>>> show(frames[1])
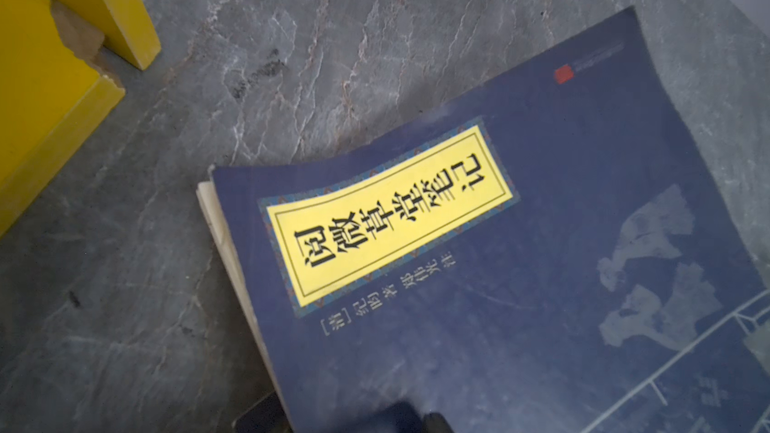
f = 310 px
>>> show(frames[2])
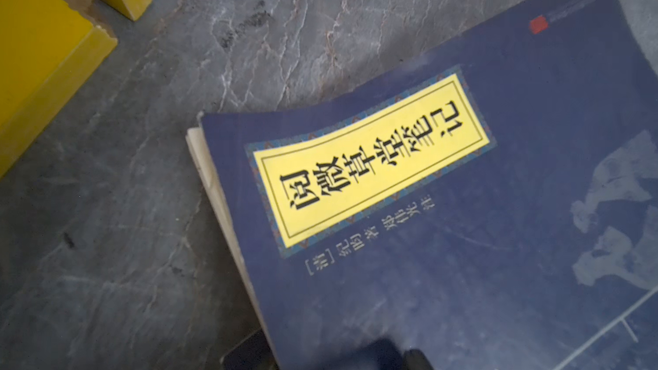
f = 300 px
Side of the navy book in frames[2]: right.
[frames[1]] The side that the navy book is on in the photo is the right.
